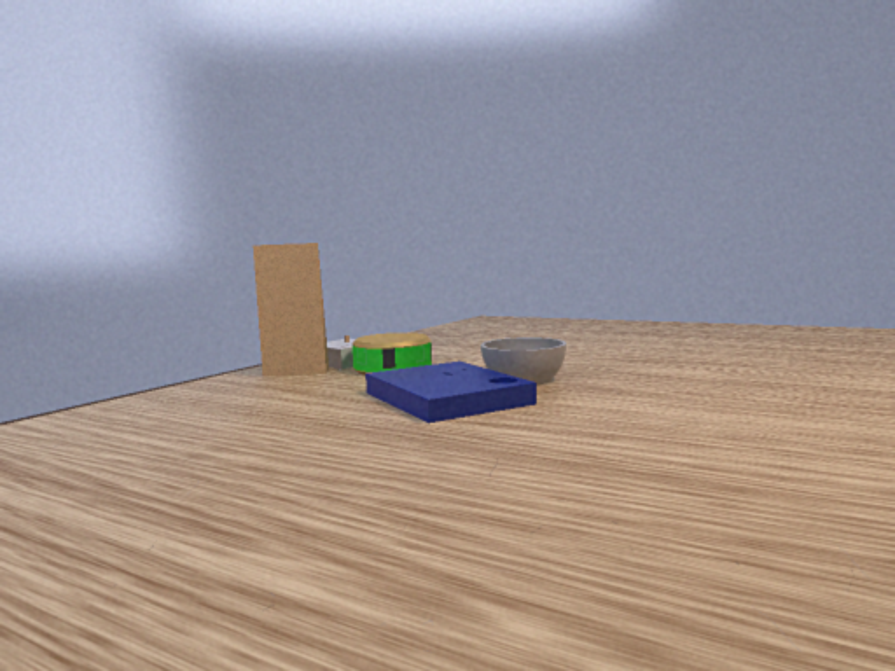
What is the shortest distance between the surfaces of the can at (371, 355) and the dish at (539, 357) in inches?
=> 2.9 inches
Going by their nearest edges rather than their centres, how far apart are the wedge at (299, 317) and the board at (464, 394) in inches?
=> 4.6 inches
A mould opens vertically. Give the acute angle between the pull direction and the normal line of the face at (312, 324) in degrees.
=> 90 degrees
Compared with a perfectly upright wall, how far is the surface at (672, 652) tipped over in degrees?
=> 90 degrees
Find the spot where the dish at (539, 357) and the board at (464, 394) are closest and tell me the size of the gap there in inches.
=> 0.3 inches
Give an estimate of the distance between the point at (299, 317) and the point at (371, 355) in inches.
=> 3.5 inches
